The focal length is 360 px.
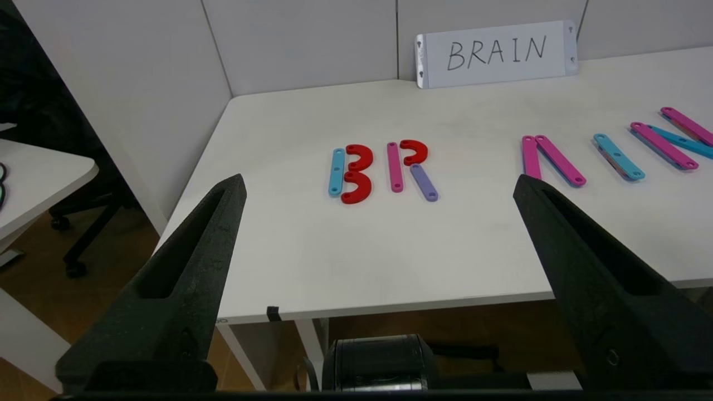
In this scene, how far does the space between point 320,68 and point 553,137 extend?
50.4 cm

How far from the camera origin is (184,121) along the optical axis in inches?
25.34

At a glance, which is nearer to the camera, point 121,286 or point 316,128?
point 316,128

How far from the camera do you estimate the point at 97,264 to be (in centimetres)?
144.7

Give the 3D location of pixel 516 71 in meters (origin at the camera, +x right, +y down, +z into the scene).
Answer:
(0.354, -0.275, 0.774)

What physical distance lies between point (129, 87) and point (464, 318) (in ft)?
3.314

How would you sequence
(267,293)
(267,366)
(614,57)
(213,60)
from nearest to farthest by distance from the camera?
(267,293), (213,60), (614,57), (267,366)

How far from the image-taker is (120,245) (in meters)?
1.515

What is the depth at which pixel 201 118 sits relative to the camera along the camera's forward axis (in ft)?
2.308

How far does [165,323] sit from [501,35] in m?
0.863

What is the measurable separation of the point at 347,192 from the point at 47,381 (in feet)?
2.635

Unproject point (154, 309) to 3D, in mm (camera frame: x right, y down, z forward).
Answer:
(-40, 23, 73)

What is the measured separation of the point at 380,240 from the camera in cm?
46.8

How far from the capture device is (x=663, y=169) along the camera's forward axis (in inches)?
20.38

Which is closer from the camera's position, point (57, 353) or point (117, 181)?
point (57, 353)

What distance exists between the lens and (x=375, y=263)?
1.452 ft

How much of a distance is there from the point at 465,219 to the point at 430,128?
239 millimetres

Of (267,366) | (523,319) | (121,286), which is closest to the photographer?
(267,366)

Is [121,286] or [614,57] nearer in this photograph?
[614,57]

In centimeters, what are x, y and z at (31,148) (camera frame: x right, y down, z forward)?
(-73.2, -11.2, 81.0)

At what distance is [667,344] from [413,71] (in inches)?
32.66

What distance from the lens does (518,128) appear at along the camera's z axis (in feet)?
2.079

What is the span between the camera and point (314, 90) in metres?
0.834
